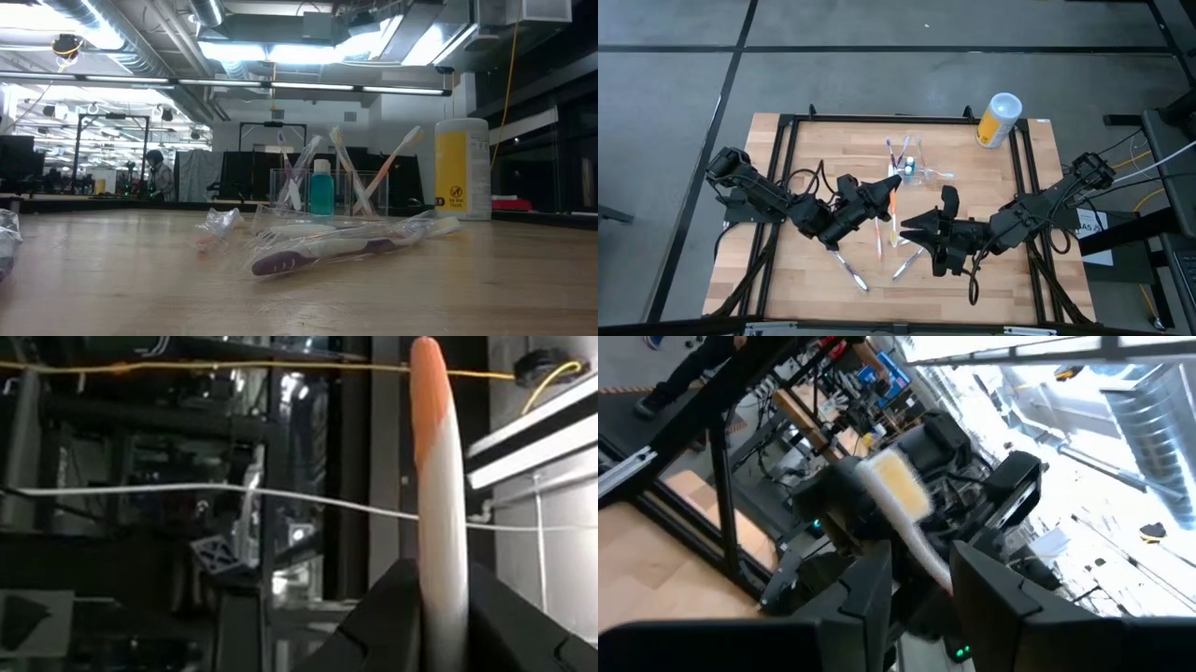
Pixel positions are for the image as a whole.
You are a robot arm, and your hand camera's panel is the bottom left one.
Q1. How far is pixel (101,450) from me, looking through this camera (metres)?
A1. About 3.297 metres.

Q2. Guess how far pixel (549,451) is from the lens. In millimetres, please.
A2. About 1820 millimetres.

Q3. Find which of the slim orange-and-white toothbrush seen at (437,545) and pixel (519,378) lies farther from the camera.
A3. Pixel (519,378).

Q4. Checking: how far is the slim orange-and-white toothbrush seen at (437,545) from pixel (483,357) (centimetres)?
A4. About 386.9 centimetres.

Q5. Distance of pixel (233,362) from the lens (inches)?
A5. About 124.4 inches.

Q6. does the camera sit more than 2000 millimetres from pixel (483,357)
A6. Yes.

